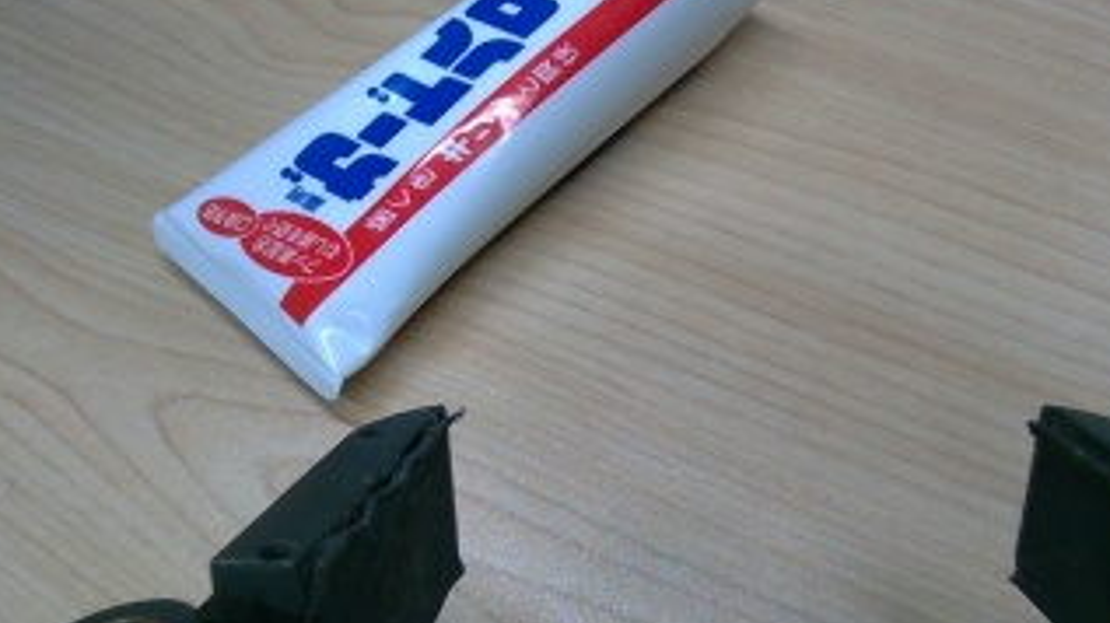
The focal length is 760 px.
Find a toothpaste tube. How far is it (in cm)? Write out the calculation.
Position in the image: (334, 225)
Opposite edges: (404, 45), (542, 194)
Size in the image = √((542 - 404)² + (194 - 45)²) = 203 px
Real size ≈ 4.1 cm
Distance = focal length · real size / size in the image = 760 · 4.1 / 203 = 15.3 cm
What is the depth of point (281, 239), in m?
0.14
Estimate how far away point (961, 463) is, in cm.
13.5
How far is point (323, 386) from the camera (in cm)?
13.6
